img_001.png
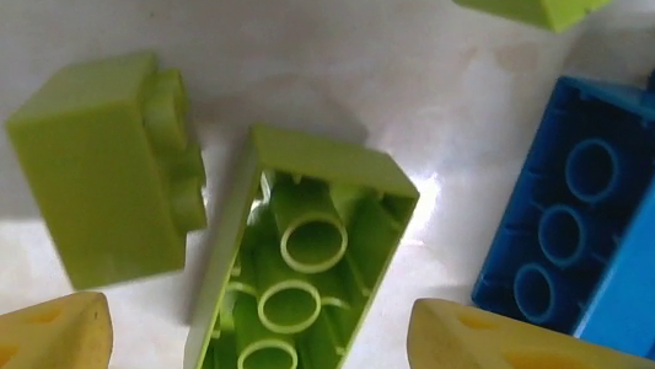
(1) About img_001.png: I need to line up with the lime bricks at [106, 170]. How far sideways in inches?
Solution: left 0.9 inches
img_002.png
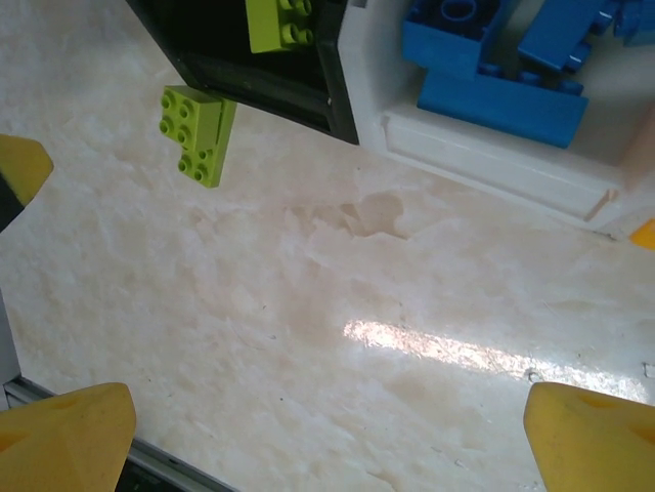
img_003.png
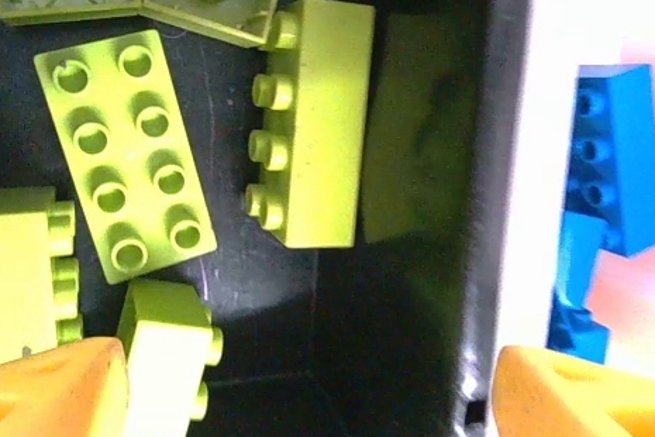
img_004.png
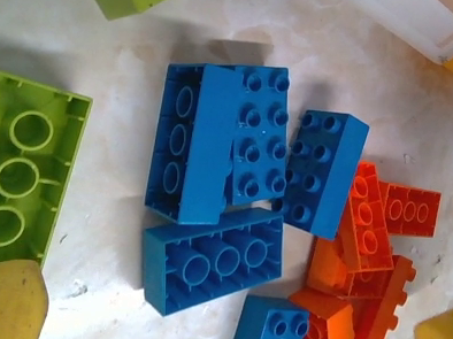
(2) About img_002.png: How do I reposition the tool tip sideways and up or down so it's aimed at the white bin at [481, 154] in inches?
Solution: right 2.5 inches / up 1.4 inches
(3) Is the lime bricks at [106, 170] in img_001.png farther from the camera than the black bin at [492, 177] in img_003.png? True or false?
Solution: false
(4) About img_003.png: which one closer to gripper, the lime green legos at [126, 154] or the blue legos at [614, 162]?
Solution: the lime green legos
